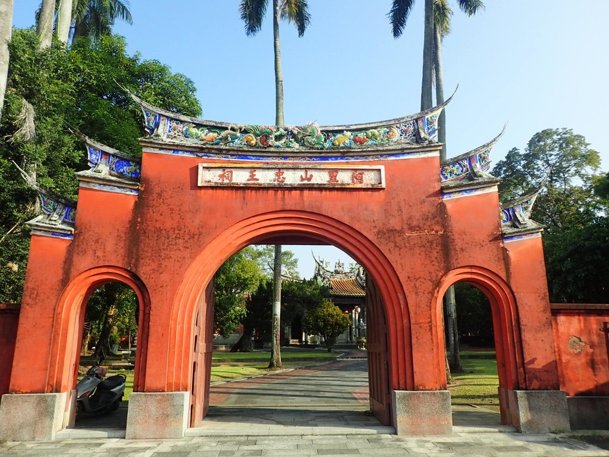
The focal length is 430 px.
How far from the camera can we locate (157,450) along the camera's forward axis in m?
5.97

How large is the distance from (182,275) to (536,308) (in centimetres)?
597

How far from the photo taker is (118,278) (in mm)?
7219

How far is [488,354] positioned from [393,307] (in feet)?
65.0

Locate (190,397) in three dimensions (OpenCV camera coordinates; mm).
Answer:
(-1907, 2818, 7117)

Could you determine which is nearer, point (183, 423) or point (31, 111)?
point (183, 423)

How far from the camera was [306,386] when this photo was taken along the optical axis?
14.0 m

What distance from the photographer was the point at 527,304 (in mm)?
7184

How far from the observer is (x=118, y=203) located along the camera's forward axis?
743cm

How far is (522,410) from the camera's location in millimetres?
6793

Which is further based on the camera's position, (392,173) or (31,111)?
(31,111)

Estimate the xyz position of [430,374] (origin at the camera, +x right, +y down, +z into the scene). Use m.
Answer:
(2.05, 2.38, 6.96)

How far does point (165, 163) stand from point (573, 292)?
11974 mm

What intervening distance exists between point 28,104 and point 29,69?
124 centimetres

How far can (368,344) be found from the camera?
9.03 m

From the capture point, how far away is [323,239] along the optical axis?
802cm

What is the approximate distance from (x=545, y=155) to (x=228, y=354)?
22.3 m

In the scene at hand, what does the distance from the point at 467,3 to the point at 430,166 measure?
10.9 m

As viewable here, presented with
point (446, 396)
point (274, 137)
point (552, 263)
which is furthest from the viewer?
point (552, 263)

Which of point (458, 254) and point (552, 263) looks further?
point (552, 263)

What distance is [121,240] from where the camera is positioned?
7258mm

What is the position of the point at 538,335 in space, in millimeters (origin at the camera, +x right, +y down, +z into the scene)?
(3874, 1777, 7074)

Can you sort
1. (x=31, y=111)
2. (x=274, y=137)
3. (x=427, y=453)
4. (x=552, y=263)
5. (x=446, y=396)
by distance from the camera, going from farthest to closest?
(x=552, y=263)
(x=31, y=111)
(x=274, y=137)
(x=446, y=396)
(x=427, y=453)
